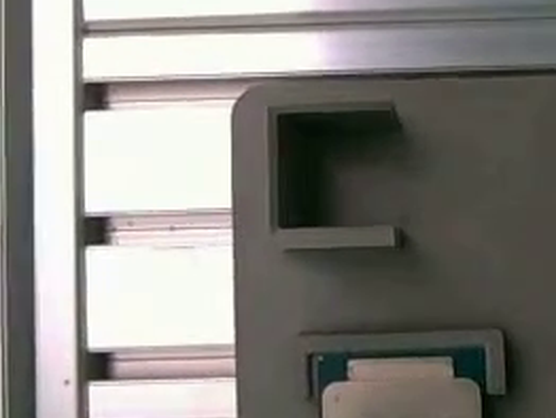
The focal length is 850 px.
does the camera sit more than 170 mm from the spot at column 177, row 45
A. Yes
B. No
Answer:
A.
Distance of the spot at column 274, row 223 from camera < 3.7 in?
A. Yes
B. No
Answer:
B.
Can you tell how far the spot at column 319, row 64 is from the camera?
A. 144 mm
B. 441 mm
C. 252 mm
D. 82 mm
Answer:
C.
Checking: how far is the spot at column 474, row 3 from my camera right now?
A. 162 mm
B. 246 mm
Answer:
B.
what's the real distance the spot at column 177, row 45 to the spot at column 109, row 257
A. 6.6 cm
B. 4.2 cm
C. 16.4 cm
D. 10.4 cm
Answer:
A.
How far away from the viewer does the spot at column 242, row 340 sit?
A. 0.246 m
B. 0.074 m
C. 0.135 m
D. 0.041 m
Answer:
A.
